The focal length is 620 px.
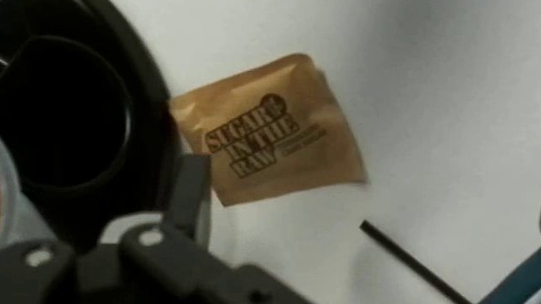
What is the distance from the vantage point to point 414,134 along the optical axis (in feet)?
0.682

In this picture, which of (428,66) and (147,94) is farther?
(147,94)

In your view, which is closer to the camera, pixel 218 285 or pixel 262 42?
pixel 218 285

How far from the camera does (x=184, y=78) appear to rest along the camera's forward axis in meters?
0.230

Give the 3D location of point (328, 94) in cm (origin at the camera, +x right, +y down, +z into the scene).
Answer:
(2.0, -2.0, 21.2)

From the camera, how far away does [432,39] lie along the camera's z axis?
0.193 metres

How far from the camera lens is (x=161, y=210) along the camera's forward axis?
24.7 centimetres

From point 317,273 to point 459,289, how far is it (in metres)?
0.052

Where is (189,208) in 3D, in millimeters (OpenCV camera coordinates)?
(-17, 12, 128)

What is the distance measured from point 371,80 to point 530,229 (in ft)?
0.234

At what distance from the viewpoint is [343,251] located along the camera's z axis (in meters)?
0.236

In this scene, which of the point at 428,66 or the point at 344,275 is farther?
the point at 344,275

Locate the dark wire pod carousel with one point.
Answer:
(70,60)

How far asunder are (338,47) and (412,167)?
0.158 feet

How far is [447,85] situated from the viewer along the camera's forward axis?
198 millimetres

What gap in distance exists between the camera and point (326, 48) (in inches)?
8.14

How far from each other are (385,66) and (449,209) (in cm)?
5.4

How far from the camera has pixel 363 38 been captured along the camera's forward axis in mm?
201
